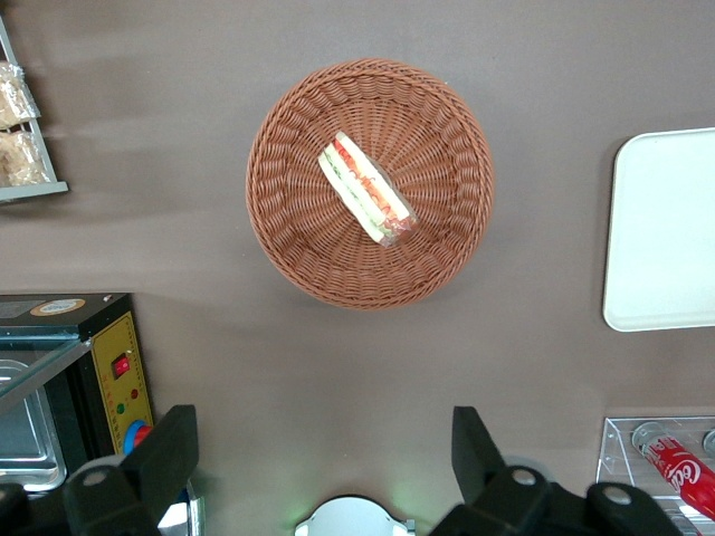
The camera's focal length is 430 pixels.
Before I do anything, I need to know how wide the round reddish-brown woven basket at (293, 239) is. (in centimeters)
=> 29.1 cm.
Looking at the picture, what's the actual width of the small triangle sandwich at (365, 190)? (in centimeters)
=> 5.2 cm.
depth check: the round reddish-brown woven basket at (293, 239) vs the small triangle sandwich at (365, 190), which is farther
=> The round reddish-brown woven basket.
